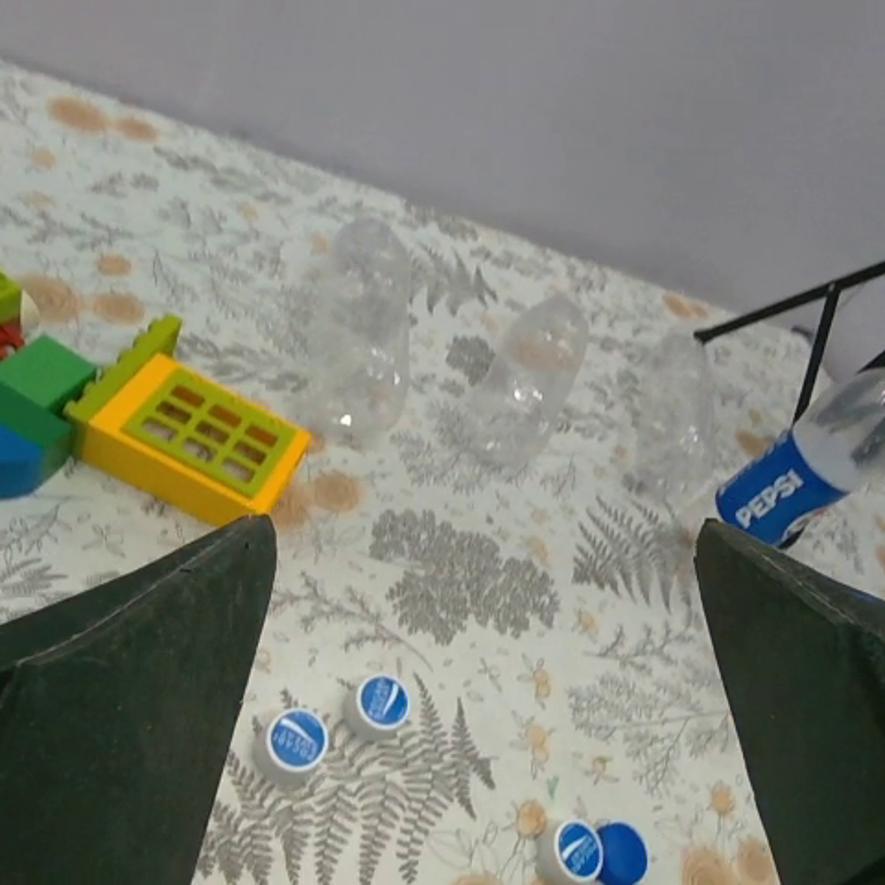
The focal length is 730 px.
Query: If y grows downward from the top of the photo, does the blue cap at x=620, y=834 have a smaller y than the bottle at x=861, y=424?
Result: no
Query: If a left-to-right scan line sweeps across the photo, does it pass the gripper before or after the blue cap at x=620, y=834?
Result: before
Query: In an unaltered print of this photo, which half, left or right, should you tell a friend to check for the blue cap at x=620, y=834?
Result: right
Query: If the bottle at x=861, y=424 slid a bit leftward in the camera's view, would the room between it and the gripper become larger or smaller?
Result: smaller
